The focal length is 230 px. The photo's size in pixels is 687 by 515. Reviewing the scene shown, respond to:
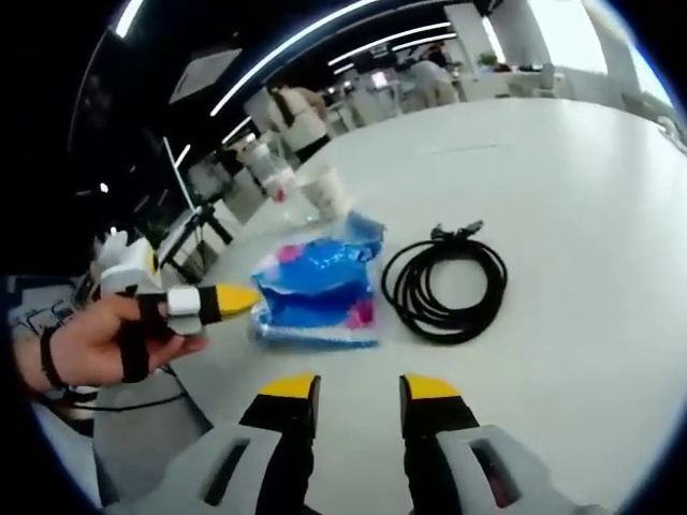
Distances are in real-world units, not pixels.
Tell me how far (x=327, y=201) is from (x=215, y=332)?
0.294m

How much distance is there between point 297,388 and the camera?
77mm

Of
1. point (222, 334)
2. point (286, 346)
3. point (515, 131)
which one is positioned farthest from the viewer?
point (515, 131)

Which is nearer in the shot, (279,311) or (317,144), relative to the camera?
(279,311)

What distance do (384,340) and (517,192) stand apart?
25.5cm

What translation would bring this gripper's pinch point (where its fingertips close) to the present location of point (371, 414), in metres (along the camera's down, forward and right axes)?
(0.059, 0.021, 0.003)

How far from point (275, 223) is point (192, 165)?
501.7cm

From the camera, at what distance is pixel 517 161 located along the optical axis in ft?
0.899

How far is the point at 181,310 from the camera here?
0.154 meters

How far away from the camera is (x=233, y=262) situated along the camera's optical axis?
1.600ft

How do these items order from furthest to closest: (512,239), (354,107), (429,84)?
(354,107) > (429,84) > (512,239)

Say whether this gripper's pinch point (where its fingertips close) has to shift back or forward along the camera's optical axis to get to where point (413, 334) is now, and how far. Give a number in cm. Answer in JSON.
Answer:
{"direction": "forward", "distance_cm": 5.6}

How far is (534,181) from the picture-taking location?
0.228 metres

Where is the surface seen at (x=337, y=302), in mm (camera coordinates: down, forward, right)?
(34, 215, -14)

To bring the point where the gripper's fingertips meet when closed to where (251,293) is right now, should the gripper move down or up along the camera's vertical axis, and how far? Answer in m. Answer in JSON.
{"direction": "up", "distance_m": 0.029}

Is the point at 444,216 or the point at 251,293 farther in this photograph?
the point at 444,216

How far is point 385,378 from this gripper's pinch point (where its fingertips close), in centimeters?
5.4

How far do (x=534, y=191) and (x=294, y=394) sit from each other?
0.334 m

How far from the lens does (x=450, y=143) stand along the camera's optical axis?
41.8 centimetres

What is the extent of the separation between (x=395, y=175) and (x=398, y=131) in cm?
37.4

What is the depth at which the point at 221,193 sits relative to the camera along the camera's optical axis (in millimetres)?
4057

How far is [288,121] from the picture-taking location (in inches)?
65.97

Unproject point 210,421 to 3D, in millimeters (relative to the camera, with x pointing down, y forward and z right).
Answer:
(199, 199, -182)

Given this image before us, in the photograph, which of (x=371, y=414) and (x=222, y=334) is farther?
(x=222, y=334)

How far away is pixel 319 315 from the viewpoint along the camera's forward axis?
219 mm

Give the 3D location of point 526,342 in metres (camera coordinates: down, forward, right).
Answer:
(0.058, 0.128, 0.131)
